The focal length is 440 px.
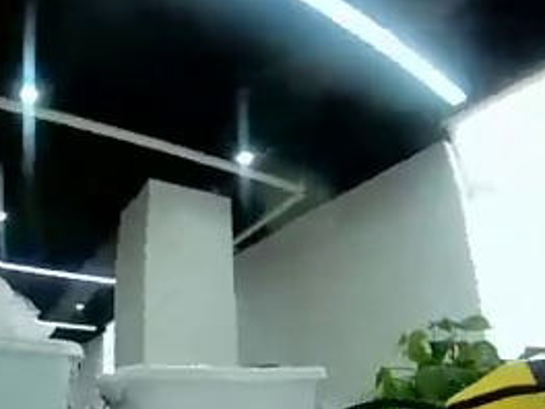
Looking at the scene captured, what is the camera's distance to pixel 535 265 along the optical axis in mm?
2190

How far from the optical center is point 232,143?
131.12 inches

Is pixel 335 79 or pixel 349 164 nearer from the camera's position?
pixel 335 79

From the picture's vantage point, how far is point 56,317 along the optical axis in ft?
18.786

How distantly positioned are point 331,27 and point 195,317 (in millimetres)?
2150

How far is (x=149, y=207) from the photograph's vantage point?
10.458 ft

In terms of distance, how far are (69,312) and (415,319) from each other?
498.8cm

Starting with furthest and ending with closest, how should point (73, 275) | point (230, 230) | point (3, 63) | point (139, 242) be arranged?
point (73, 275) > point (230, 230) > point (139, 242) > point (3, 63)

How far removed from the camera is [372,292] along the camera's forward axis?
3.138m

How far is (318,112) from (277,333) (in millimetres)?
2069

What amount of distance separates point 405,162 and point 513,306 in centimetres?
140.7

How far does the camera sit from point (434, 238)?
280.7 centimetres

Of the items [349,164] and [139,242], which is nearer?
[139,242]

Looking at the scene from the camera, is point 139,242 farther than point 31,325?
Yes

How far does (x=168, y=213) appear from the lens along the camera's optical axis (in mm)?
3263

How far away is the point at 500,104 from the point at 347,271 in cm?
175.8

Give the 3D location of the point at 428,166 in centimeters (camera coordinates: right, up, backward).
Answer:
(113.0, 30.1, -303.3)

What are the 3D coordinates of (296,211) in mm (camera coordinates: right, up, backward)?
(228, -68, -4188)

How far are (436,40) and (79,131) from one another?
2633 millimetres

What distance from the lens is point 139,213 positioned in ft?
10.934

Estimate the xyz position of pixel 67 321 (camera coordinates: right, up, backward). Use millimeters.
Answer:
(-3086, -1651, -5809)

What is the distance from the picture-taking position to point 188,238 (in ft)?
10.749

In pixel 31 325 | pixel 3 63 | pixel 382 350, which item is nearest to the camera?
pixel 31 325
